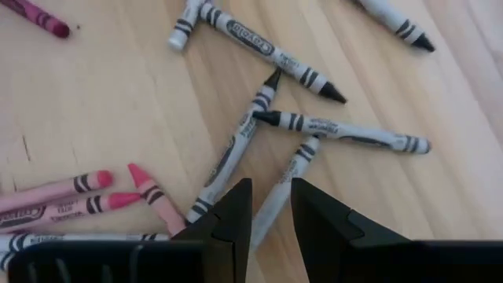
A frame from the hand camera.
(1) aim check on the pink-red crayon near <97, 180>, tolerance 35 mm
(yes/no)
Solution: no
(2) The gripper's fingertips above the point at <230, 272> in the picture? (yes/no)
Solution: yes
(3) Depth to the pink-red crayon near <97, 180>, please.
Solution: 122 mm
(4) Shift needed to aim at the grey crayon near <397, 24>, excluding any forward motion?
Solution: 70 mm right, 68 mm up
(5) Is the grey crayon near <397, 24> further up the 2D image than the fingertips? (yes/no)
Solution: yes
